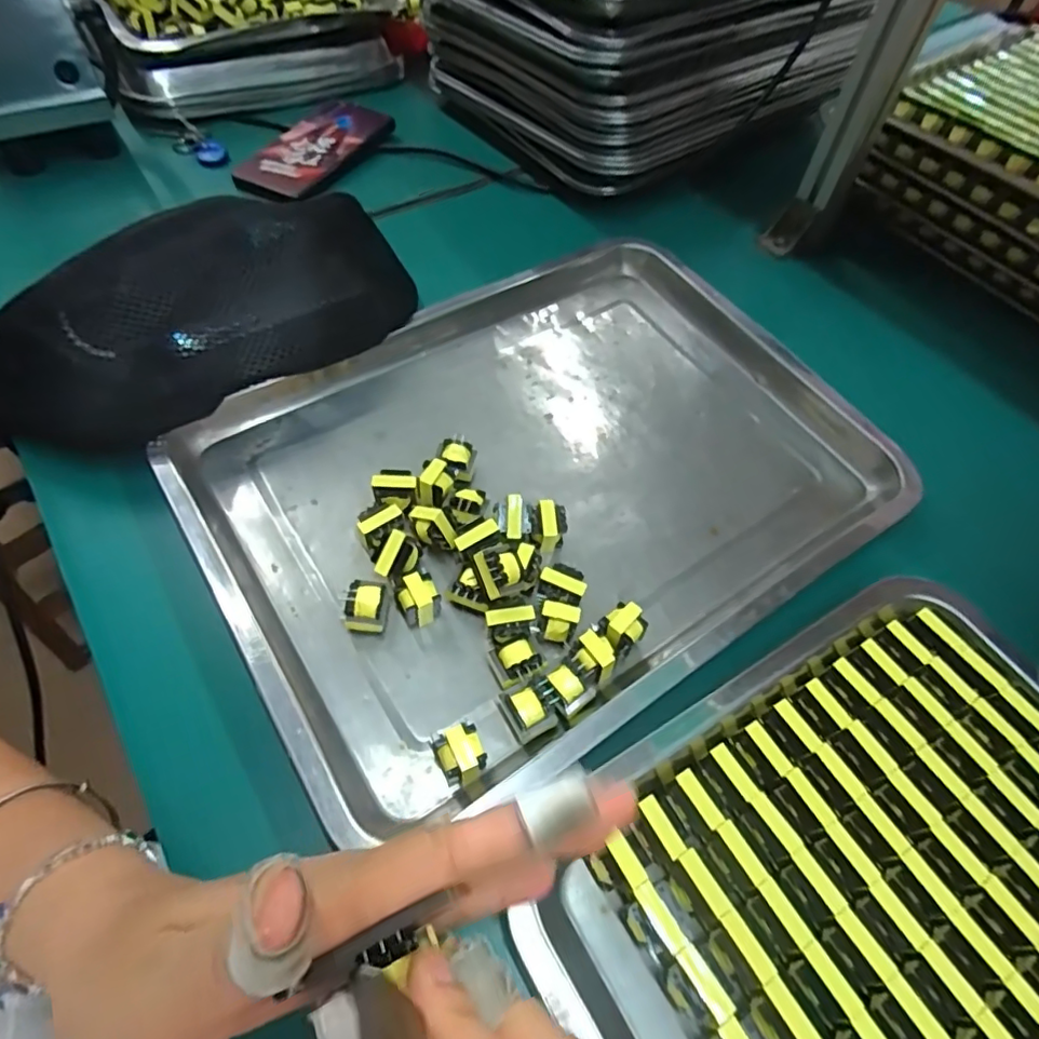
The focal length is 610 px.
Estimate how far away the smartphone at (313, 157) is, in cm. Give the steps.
Edge pixels: (254, 194), (374, 110)
Real size across the line of sight: about 13.3 cm
Size in the image = sqrt((374 - 254)^2 + (194 - 110)^2) = 146 px
Depth = focal length * real size / size in the image = 610 * 13.3 / 146 = 55.6 cm
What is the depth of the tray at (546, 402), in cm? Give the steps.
Edge pixels: (273, 727), (887, 435)
Real size across the line of sight: about 41.6 cm
Size in the image = sqrt((887 - 273)^2 + (727 - 435)^2) = 680 px
Depth = focal length * real size / size in the image = 610 * 41.6 / 680 = 37.3 cm
